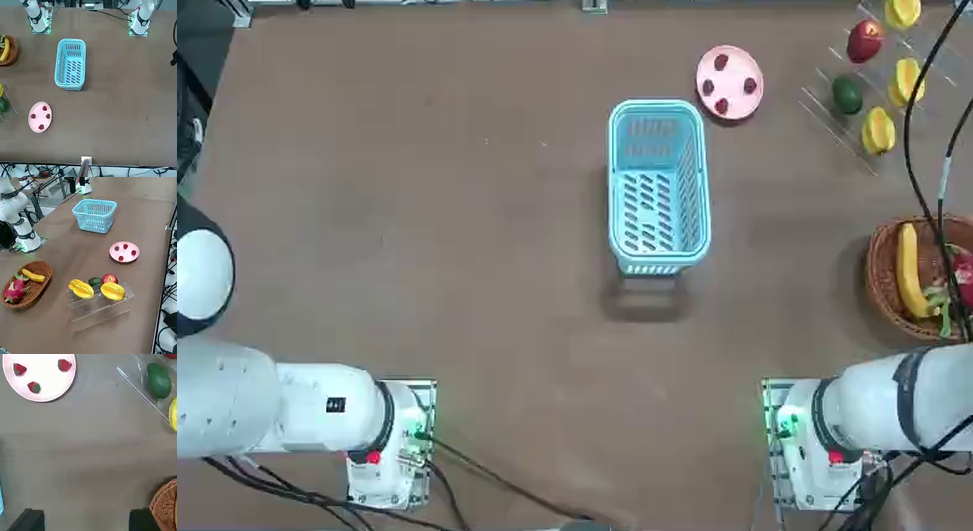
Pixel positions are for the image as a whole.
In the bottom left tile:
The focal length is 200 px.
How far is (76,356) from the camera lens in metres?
0.579

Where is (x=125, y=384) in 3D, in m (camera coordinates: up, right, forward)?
(0.171, 0.109, 0.589)

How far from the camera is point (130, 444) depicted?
62.1 cm

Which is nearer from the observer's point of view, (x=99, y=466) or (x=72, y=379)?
(x=72, y=379)

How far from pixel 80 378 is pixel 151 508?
17.73 inches

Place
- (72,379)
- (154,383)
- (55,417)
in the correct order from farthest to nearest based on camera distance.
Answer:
(55,417) → (72,379) → (154,383)

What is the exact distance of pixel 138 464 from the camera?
0.633 metres

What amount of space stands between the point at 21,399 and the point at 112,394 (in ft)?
0.884

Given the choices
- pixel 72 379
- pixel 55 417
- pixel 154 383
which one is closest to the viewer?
pixel 154 383

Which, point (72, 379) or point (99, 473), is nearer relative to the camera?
point (72, 379)

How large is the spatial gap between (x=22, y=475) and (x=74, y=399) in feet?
0.954

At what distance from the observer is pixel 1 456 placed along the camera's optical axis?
0.635m

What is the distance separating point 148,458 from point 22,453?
1.307ft

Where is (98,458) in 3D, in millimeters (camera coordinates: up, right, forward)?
(-49, 32, 631)

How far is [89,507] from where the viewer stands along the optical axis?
0.662 meters

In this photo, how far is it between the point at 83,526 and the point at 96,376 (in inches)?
19.32

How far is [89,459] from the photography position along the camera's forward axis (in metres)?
0.632

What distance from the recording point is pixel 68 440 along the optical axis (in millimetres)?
622

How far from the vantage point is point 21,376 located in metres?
0.582

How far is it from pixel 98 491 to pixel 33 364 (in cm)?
43.1

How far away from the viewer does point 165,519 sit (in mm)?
656

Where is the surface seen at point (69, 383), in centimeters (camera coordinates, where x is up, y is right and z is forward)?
(16.7, -5.3, 57.4)
